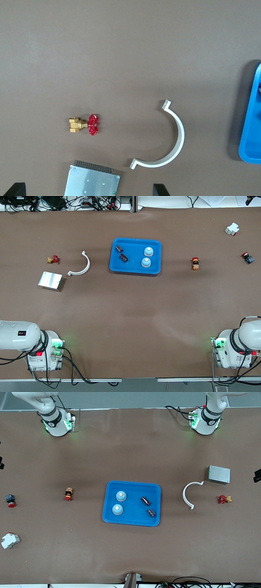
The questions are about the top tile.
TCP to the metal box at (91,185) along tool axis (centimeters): 38
